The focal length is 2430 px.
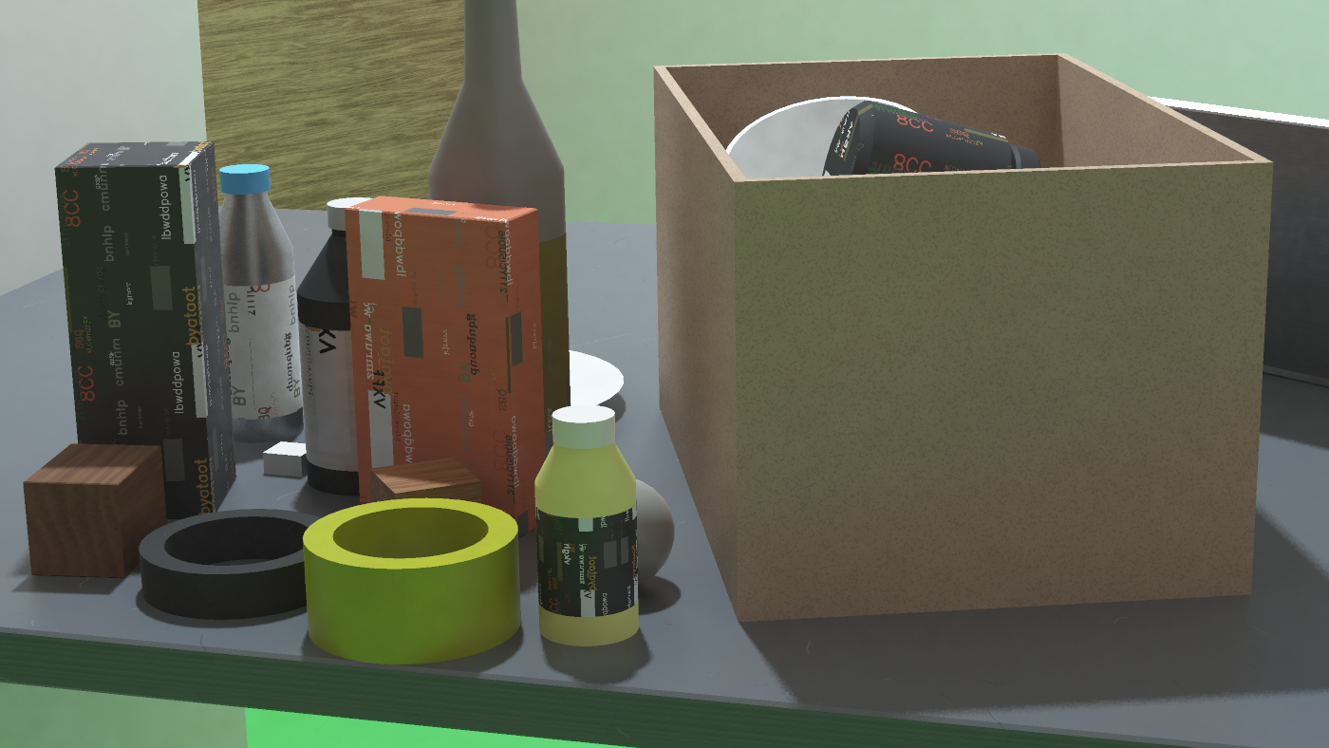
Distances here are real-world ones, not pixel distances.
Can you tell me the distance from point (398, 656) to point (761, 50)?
13.287 ft

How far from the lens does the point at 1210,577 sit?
1215 mm

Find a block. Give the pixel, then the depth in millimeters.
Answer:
(286, 459), 1432 millimeters

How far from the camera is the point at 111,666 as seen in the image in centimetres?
119.1

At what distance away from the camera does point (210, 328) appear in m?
1.359

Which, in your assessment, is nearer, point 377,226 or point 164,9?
point 377,226

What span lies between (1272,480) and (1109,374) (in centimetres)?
25.9

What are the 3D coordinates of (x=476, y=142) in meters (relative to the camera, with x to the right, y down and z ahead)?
(-0.103, -0.126, 1.328)

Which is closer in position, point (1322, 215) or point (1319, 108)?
point (1322, 215)

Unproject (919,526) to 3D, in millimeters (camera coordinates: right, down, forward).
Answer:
(125, 75, 1192)

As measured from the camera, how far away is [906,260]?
1.155 m

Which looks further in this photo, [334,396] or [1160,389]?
[334,396]

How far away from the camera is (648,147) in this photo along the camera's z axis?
5.369 metres

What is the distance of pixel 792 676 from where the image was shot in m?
1.128

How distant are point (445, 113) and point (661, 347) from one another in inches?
163.68

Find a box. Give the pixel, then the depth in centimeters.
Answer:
(448, 343), 130.2 centimeters

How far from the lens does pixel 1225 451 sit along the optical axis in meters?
1.198

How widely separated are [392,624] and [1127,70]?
11.826ft

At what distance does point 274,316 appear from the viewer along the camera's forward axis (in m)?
1.485
